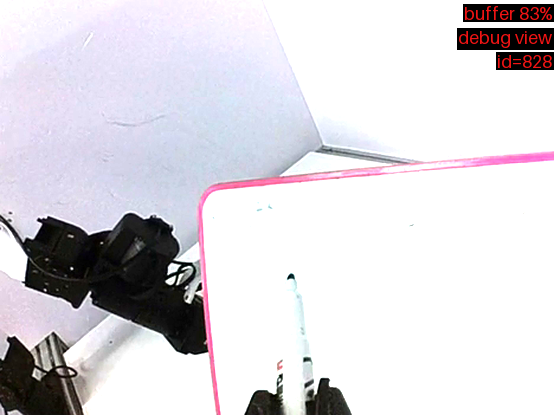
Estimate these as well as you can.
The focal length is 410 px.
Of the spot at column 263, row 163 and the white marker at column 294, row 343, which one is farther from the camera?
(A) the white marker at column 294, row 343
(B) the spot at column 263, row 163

(B) the spot at column 263, row 163

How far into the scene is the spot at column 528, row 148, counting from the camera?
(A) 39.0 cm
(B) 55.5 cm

(B) 55.5 cm

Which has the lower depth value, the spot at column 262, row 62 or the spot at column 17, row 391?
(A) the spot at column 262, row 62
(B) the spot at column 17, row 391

(B) the spot at column 17, row 391

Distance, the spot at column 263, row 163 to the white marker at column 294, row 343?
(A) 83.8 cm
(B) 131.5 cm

(A) 83.8 cm

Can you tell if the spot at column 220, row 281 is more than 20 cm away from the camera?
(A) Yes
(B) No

(A) Yes

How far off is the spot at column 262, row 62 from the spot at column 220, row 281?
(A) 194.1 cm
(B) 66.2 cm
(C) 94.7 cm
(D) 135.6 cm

(B) 66.2 cm

